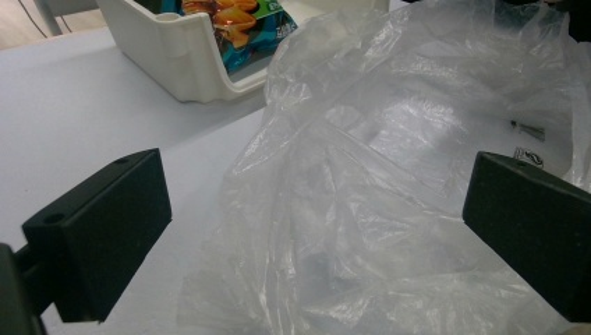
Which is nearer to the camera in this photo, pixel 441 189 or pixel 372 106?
pixel 441 189

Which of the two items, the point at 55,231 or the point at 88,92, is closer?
the point at 55,231

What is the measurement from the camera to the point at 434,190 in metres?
0.21

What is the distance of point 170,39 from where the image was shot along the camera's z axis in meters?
0.21

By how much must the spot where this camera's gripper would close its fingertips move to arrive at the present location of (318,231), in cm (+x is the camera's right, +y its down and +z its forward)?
(0.2, 3.0, 4.3)

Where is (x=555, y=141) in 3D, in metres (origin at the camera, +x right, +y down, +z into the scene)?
(0.225, -0.023, 0.260)

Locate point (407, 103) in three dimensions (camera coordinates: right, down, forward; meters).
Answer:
(0.106, -0.060, 0.286)

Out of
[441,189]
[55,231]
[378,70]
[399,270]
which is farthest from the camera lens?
[378,70]

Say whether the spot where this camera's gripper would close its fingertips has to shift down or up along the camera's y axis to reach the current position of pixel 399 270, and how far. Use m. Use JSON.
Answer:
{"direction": "down", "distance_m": 0.046}

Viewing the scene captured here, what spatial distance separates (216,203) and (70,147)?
128 mm

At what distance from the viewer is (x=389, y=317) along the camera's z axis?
0.12 meters

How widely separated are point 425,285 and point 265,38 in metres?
0.28

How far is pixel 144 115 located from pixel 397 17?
0.794 ft

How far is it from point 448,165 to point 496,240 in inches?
6.52

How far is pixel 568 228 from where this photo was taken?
0.06 meters

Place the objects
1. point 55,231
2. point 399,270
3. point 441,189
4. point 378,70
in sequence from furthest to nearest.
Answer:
point 378,70, point 441,189, point 399,270, point 55,231

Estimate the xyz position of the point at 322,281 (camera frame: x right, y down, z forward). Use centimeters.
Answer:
(1.3, 5.4, 14.3)

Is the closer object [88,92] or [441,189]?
[441,189]

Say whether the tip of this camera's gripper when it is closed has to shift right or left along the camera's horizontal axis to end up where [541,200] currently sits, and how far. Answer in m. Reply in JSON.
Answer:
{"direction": "right", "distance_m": 0.045}

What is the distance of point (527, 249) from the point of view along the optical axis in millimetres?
71

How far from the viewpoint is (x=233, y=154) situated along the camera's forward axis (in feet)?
0.76

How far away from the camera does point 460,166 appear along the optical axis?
230 millimetres

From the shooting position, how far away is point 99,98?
27.3cm

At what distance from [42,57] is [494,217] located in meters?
0.42

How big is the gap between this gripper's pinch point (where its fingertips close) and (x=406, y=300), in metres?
0.07

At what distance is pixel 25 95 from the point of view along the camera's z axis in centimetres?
27.1

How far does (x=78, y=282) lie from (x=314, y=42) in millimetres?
232
